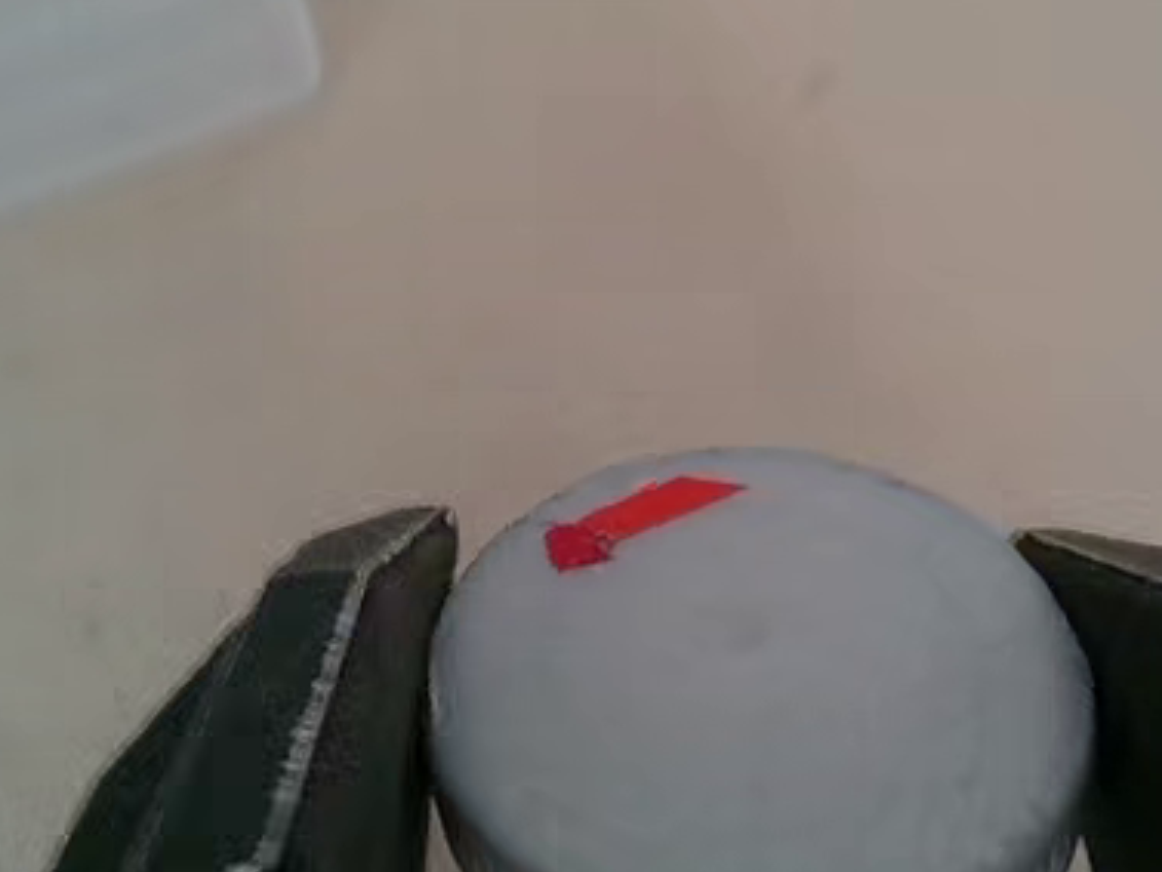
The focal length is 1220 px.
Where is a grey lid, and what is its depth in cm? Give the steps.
Pixel: (762, 734)
Opposite edges: (433, 741), (1089, 741)
Apparent size = 1089 - 433 = 656 px
Physical size ~ 4.3 cm
Depth = focal length * physical size / apparent size = 1220 * 4.3 / 656 = 8.0 cm
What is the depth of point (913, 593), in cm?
8.7
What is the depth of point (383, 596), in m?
0.080
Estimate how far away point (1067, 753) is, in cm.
7.7
